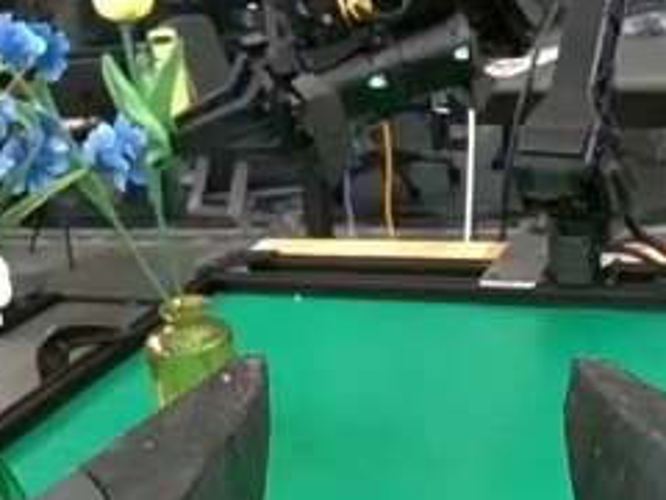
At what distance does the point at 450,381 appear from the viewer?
0.693 m

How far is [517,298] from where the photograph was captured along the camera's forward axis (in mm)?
819

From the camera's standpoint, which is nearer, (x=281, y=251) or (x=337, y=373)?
(x=337, y=373)

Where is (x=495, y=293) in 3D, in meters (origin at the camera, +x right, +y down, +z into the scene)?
(0.150, 0.039, 0.829)

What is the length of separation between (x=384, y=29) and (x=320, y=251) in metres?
0.483

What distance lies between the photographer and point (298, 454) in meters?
0.620

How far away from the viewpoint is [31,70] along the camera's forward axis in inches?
19.27

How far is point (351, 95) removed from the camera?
54.9 centimetres

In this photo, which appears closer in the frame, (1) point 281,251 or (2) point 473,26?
(2) point 473,26

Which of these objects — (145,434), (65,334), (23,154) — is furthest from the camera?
(65,334)

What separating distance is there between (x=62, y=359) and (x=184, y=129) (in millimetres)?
326

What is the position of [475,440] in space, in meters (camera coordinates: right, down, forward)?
(0.097, 0.128, 0.610)

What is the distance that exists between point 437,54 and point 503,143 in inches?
25.63

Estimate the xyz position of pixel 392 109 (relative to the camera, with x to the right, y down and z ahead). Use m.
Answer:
(0.038, -0.089, 0.566)

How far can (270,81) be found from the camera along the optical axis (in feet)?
1.792

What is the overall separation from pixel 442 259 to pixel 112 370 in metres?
0.353

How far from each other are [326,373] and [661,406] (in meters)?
0.650

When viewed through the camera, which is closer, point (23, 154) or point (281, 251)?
point (23, 154)

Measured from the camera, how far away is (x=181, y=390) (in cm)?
64.2

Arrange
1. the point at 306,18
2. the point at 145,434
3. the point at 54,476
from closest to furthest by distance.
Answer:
the point at 145,434 < the point at 306,18 < the point at 54,476

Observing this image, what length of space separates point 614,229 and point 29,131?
59.5 cm

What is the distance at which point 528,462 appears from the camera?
0.576 metres

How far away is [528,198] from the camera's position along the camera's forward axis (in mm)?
777
